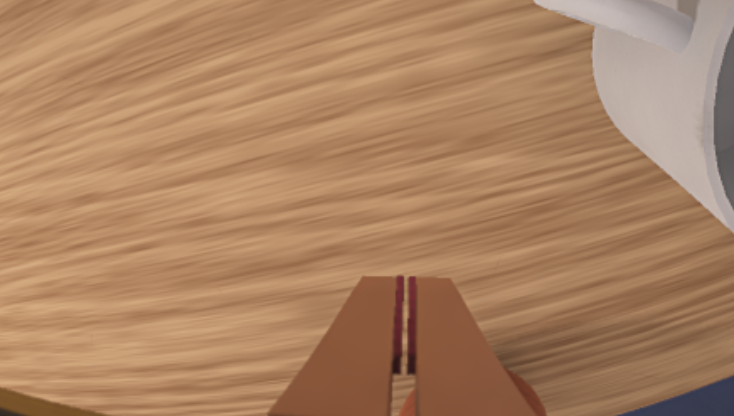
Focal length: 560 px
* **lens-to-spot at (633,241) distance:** 8.8 inches.
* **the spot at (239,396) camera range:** 11.0 inches.
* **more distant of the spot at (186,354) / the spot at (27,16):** The spot at (186,354).
